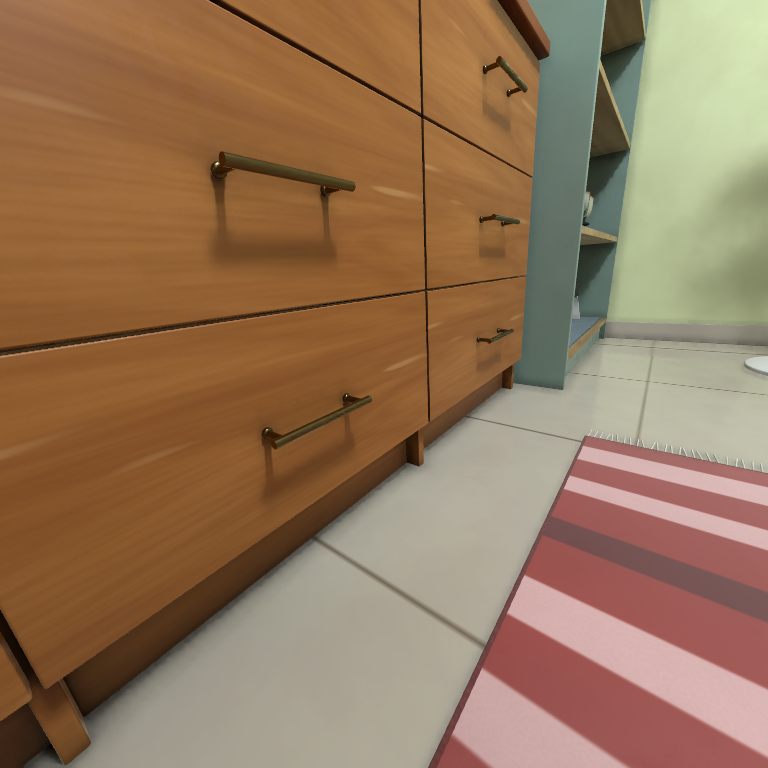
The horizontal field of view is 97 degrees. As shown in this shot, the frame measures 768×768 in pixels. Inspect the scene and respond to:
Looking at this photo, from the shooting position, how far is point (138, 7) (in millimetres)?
232

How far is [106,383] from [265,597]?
32.0 cm

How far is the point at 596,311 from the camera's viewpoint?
1.65 metres

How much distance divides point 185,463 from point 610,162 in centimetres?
193.5

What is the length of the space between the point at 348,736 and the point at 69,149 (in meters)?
0.48

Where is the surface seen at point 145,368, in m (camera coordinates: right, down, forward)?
(-0.187, -0.012, 0.267)

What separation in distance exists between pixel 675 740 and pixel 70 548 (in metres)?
0.49

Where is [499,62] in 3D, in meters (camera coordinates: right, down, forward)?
(0.197, -0.549, 0.580)

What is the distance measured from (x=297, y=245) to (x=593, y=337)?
1567 millimetres

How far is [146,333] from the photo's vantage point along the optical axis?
0.27 meters

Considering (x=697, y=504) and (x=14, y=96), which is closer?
(x=14, y=96)

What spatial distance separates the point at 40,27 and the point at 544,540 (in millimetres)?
660

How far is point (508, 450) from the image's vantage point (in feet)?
2.35

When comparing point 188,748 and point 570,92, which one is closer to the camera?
point 188,748

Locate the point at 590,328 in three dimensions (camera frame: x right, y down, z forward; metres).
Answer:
(0.859, -0.231, 1.414)

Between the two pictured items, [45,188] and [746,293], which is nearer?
[45,188]

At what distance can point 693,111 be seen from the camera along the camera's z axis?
131.0cm

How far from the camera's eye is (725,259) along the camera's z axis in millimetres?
1367

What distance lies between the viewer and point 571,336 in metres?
1.25

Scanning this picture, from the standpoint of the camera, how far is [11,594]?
22.6 centimetres

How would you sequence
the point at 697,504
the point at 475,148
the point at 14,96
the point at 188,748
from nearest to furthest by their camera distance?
the point at 14,96, the point at 188,748, the point at 697,504, the point at 475,148

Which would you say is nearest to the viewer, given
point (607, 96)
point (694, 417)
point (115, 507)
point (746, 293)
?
point (115, 507)

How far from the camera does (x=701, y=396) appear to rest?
924mm
